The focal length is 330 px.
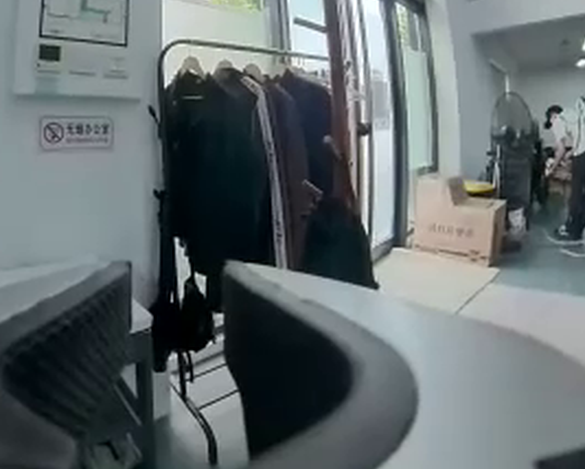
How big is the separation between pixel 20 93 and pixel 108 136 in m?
0.312

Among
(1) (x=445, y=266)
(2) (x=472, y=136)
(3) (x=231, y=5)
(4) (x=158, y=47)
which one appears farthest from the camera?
(2) (x=472, y=136)

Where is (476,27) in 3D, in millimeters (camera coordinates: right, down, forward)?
(2637, -2421, 3833)

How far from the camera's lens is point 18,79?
0.632 metres

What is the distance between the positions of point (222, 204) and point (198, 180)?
0.123 meters

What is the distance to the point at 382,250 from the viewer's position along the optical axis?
3235mm

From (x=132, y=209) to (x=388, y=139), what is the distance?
257.2cm

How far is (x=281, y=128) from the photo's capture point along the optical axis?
112.6 centimetres

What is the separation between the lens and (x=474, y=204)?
118.21 inches

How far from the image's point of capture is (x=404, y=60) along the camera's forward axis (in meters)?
3.041

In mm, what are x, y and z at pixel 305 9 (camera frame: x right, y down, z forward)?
(180, -1471, 1942)

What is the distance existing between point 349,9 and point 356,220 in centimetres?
226.9

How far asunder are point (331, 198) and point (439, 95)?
363.5cm

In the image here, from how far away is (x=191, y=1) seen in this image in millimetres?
1309

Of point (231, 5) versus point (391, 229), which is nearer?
point (231, 5)

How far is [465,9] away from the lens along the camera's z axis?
3.724 metres

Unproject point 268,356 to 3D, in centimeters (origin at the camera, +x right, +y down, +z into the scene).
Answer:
(-0.6, 3.4, 9.9)

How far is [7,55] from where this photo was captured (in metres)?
0.597

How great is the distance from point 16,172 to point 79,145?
8.41 inches

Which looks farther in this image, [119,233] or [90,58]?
[119,233]

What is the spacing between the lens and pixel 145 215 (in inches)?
41.85

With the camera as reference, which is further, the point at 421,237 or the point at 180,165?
the point at 421,237

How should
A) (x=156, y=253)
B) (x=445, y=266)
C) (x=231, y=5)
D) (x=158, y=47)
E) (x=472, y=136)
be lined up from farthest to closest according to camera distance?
(x=472, y=136)
(x=445, y=266)
(x=231, y=5)
(x=156, y=253)
(x=158, y=47)
